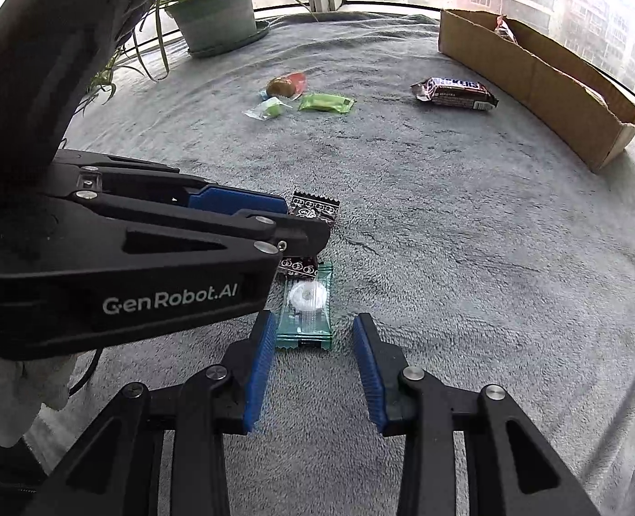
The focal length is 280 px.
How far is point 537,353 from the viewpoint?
10.5 centimetres

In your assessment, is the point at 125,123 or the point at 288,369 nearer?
the point at 288,369

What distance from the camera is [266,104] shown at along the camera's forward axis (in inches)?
8.26

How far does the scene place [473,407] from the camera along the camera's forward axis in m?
0.064

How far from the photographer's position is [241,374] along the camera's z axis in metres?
0.079

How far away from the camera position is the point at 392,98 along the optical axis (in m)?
0.212

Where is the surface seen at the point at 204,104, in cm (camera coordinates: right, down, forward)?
(-12.0, -16.3, 25.0)

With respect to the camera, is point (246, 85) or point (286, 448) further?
point (246, 85)

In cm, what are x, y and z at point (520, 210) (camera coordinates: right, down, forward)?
(13.2, -2.9, 14.5)

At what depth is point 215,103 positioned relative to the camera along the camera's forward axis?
24.7 cm

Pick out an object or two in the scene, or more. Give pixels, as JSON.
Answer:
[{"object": "clear teal mint packet", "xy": [307, 310]}]

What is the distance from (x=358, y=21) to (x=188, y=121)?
350 mm

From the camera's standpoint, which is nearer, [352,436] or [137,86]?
[352,436]

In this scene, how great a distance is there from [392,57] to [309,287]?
28.8cm

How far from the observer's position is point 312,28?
0.343 m

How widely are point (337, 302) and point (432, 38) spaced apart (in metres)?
0.410

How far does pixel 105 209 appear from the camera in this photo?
0.060 meters

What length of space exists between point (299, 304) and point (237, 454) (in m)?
0.080
